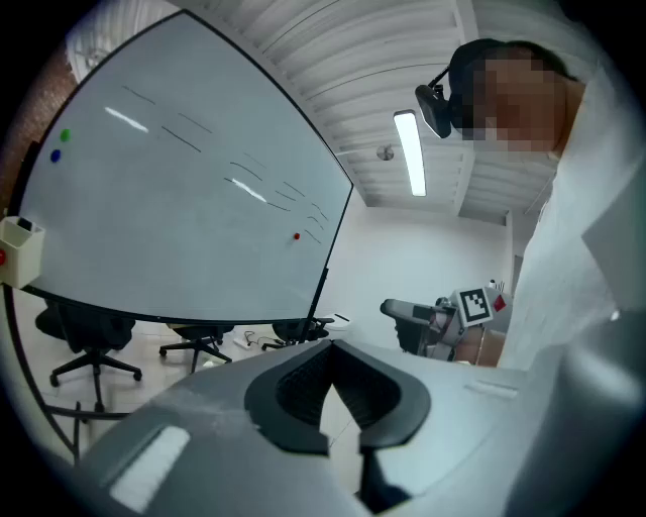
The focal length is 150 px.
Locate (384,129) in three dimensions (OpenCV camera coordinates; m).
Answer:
(0.700, -1.547, 1.413)

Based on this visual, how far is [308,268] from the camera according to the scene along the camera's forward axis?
0.763 metres

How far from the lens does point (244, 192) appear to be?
434 mm

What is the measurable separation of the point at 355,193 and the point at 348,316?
7.298 feet

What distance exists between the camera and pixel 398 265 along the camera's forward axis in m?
2.320

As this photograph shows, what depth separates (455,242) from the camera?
200.8 cm

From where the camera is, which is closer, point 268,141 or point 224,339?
point 268,141

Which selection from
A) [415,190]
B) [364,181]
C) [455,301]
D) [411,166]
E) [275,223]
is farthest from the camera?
[364,181]

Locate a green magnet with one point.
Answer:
(66, 135)

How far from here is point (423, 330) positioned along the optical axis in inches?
9.23

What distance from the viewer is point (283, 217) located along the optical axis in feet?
1.892

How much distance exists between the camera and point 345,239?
289.6 cm

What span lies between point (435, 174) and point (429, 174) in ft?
0.288

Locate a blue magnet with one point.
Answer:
(55, 157)

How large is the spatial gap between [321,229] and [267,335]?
183.9cm

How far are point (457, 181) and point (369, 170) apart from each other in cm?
134.8

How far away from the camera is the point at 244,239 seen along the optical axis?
473 mm

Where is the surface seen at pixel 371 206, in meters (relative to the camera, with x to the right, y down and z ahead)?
(0.955, -1.090, 2.928)

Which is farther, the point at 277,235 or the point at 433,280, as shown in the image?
the point at 433,280
